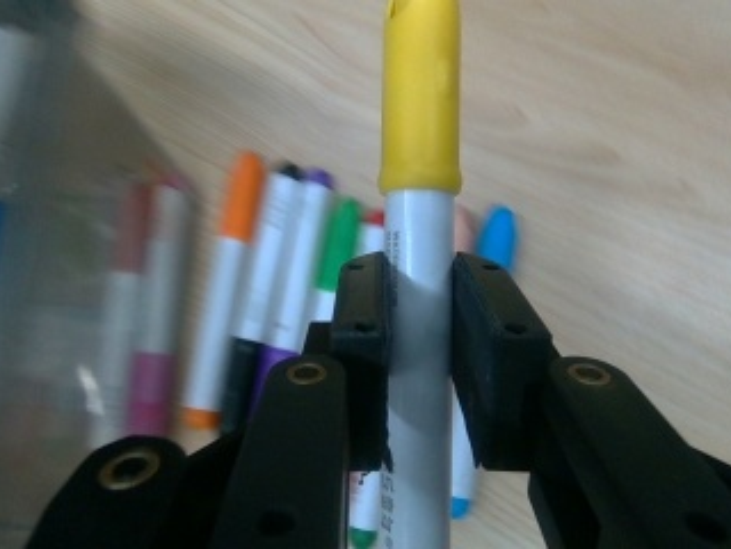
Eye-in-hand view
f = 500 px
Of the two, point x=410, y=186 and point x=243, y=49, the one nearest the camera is point x=410, y=186.
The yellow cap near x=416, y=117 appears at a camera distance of 9.3 cm.
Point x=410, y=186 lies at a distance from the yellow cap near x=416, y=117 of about 1.3 cm.
